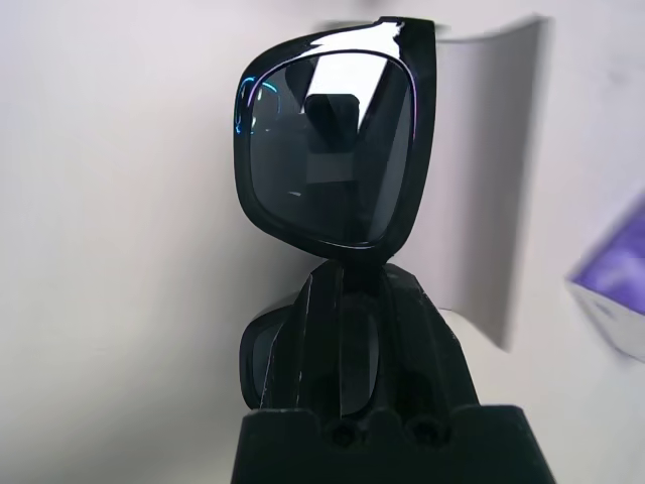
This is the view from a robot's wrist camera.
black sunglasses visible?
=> Yep
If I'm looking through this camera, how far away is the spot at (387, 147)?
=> Around 11.4cm
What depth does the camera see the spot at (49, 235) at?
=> Around 16.6cm
